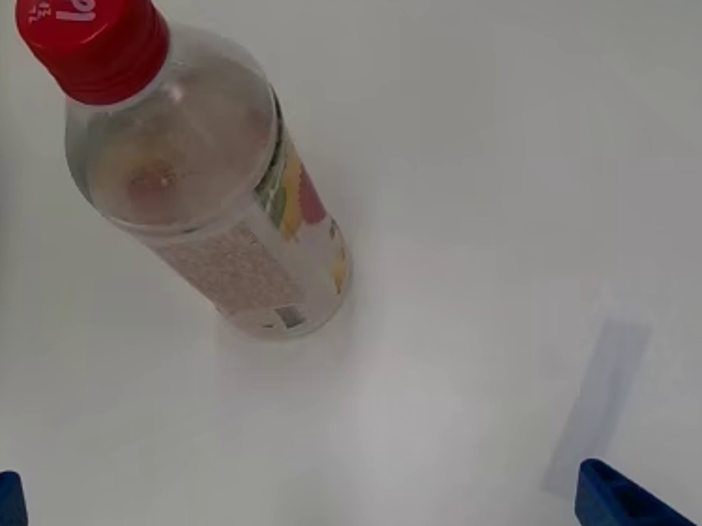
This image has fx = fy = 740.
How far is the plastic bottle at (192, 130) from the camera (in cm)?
22.1
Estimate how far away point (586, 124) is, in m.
0.350
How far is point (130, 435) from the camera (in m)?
0.358
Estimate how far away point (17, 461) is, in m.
0.368
